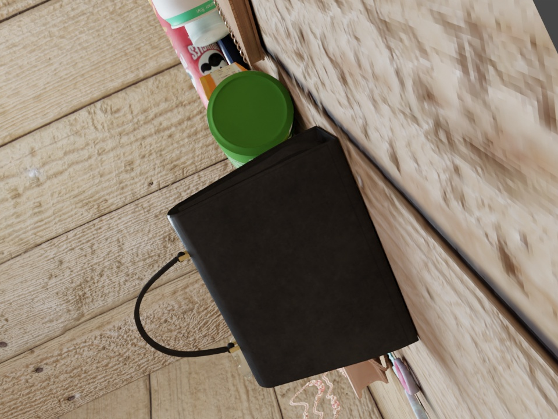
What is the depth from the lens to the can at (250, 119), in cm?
56.8
